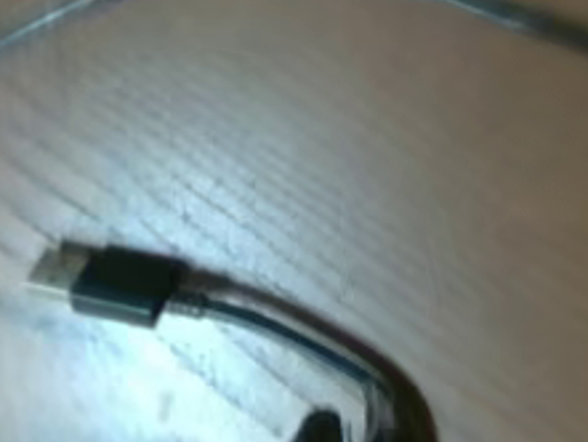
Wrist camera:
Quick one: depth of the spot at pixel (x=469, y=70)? 0.189m.
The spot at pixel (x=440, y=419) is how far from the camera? 0.206m.
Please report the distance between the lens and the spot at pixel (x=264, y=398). 0.215m.
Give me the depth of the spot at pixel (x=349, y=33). 0.193m.
